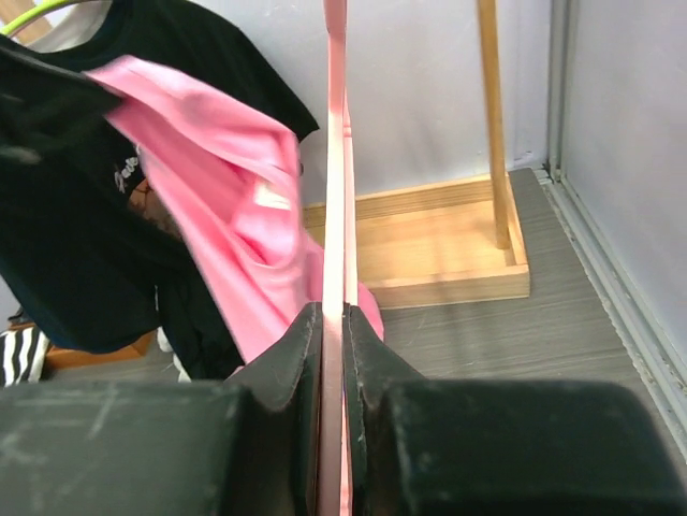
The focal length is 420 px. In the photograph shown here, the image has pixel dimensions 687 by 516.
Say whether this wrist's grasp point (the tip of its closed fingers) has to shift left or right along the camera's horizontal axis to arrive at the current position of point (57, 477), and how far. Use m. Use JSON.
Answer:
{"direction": "left", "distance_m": 0.018}

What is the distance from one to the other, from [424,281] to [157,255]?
35.8 centimetres

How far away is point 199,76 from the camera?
1.820 feet

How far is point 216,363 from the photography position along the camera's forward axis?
58.6 centimetres

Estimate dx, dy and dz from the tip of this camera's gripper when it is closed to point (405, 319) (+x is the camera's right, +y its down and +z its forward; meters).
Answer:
(0.103, 0.067, 0.483)

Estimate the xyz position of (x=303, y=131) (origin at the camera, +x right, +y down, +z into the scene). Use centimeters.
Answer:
(-6.0, -22.9, 73.8)

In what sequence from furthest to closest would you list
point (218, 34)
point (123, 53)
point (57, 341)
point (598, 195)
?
point (598, 195), point (218, 34), point (57, 341), point (123, 53)

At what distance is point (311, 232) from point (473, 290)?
0.358 metres

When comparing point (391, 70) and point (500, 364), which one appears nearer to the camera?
point (500, 364)

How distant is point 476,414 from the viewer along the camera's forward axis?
3.2cm

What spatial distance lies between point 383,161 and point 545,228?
1.064 ft

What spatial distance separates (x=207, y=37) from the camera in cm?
56.6

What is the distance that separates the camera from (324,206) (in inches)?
32.21

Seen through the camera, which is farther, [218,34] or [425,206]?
[425,206]

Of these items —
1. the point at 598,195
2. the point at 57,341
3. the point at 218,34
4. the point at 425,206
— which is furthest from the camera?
the point at 425,206

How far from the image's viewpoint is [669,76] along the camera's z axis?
43.6 centimetres

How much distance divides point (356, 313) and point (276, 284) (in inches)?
9.80

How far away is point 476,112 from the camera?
75.6 centimetres

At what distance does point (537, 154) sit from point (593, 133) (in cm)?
16.9

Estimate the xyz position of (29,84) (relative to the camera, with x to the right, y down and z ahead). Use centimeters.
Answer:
(-22.0, -12.7, 29.7)

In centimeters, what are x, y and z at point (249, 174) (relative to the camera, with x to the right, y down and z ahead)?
(-8.0, -8.0, 38.4)

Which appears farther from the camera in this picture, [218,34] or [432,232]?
[432,232]

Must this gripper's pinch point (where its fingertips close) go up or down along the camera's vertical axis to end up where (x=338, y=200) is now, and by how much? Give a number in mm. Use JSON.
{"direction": "up", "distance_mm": 41}

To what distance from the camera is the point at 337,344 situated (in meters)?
0.121

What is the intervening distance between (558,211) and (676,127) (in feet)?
0.894

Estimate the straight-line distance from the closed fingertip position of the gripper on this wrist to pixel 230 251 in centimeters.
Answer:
24.9

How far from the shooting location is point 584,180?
2.317ft
